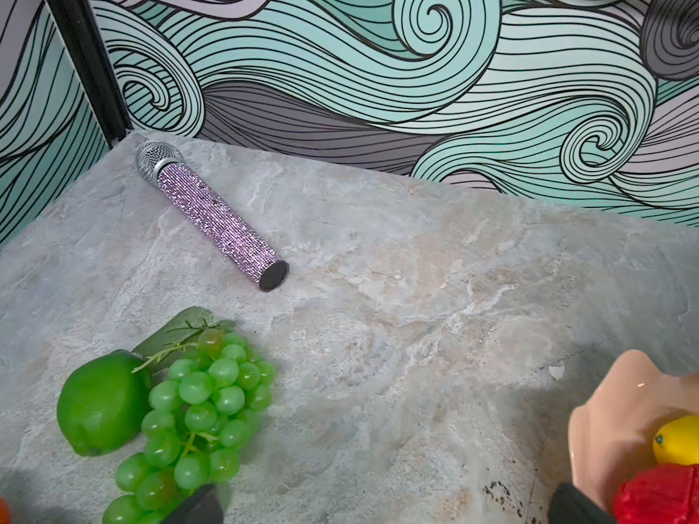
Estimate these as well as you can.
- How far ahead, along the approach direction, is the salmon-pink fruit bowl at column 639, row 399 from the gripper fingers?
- Estimated 15.9cm.
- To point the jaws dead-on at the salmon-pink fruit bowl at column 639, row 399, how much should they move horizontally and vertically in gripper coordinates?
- Move 21.7cm right and 11.1cm down.
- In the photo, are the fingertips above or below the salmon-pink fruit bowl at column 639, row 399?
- The fingertips appear below the salmon-pink fruit bowl at column 639, row 399 in the photo.
